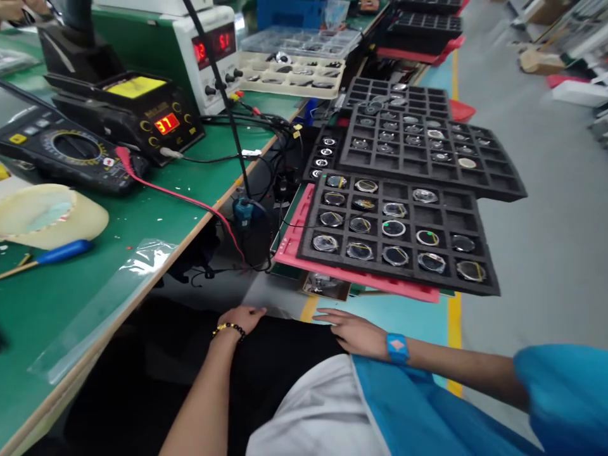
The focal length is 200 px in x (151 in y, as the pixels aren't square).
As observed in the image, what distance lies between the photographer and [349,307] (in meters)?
0.99

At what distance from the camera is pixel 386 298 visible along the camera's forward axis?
1.00 meters

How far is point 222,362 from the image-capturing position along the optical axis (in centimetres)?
31.8

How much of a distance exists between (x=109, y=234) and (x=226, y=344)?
0.33 meters

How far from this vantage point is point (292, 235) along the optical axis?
49.5 centimetres

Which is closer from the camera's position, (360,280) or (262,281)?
(360,280)

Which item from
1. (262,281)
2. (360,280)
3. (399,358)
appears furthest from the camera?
(262,281)

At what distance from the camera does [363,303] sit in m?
0.99

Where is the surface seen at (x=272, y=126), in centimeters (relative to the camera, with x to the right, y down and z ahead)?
(-5.9, -24.3, 35.2)

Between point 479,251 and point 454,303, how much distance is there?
864 mm

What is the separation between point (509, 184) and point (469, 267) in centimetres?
34.8

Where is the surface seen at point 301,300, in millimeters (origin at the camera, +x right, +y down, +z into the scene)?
(-21, 439, 915)

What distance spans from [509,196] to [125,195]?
0.81 metres

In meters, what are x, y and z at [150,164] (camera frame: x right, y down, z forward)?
(-0.223, -0.124, 0.248)

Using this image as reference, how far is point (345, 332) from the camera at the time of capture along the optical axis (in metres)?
0.41

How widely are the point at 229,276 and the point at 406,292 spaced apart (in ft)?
2.23

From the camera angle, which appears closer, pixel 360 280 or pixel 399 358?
pixel 399 358

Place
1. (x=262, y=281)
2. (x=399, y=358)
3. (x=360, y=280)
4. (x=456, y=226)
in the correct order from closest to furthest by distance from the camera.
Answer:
(x=399, y=358) < (x=360, y=280) < (x=456, y=226) < (x=262, y=281)

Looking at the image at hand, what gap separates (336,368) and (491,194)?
0.62m

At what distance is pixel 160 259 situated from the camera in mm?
193

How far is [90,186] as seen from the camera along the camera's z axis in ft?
0.61

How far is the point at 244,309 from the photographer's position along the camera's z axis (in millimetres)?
455
